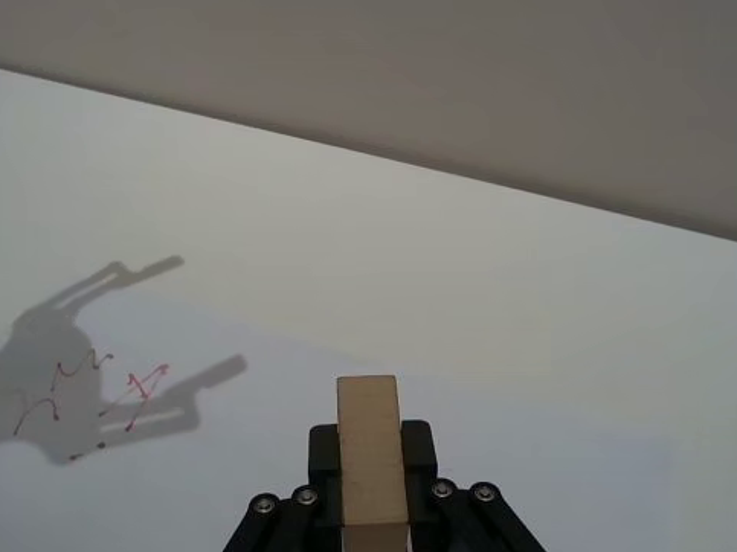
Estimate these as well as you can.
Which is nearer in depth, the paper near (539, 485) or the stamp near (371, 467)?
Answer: Out of the paper near (539, 485) and the stamp near (371, 467), closest to the camera is the stamp.
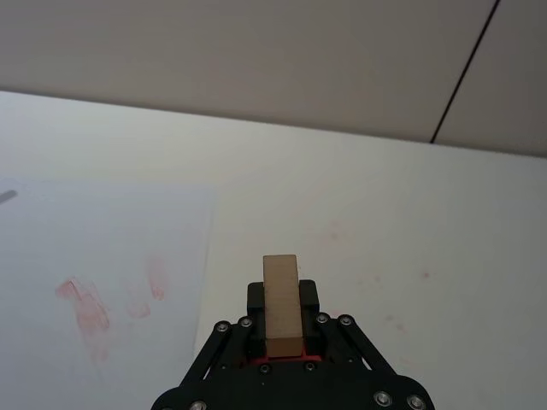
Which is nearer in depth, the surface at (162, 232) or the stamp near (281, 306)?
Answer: Out of the surface at (162, 232) and the stamp near (281, 306), closest to the camera is the stamp near (281, 306).
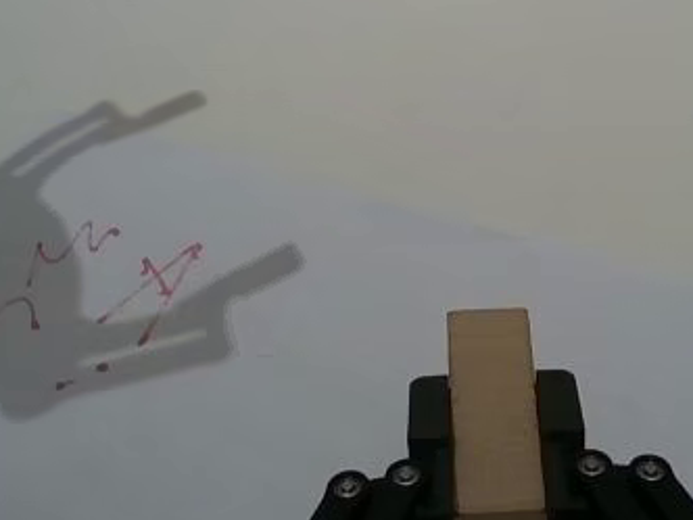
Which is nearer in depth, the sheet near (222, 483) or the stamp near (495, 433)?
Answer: Out of the sheet near (222, 483) and the stamp near (495, 433), closest to the camera is the stamp.
